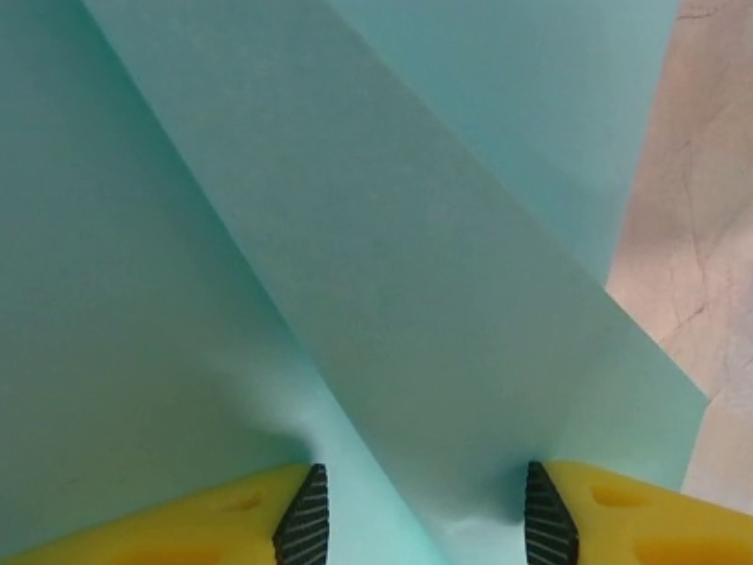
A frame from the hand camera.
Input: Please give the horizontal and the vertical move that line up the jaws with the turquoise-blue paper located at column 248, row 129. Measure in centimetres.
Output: 1.5 cm to the left / 5.4 cm up
